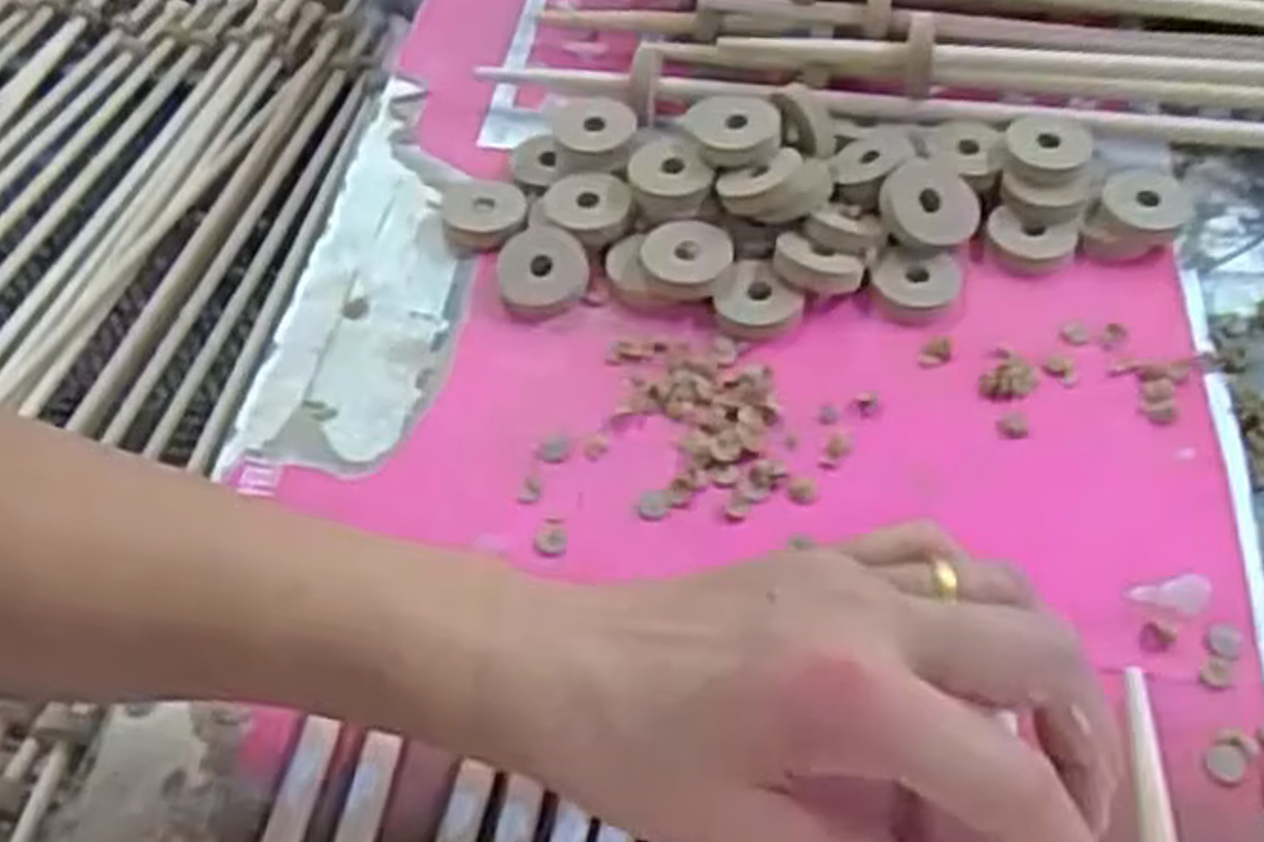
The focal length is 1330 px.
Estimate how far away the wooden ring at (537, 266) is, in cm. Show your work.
Edges: (543, 224), (543, 319)
Physical size ≈ 3.7 cm
Size in pixels = 319 − 224 = 95 px
Distance = focal length × physical size ÷ size in pixels = 1330 × 3.7 ÷ 95 = 51.8 cm
